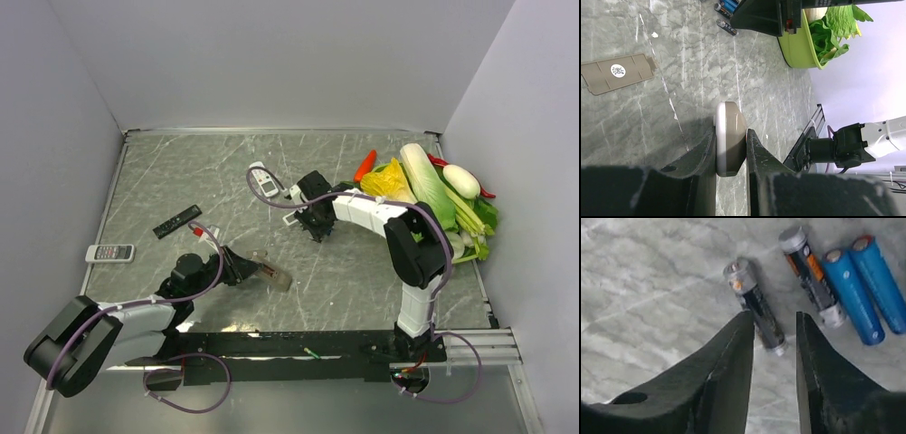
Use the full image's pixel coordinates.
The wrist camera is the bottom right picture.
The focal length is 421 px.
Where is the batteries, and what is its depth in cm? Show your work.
Location: (865, 272)
Opposite edges: (869, 292), (894, 279)
Size in pixels = sqrt((894 - 869)^2 + (292 - 279)^2) = 28 px
Physical size ≈ 1.0 cm
Distance = focal length * physical size / size in pixels = 421 * 1.0 / 28 = 15.0 cm
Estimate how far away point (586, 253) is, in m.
0.151
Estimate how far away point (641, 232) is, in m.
0.148
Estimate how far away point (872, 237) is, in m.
0.148
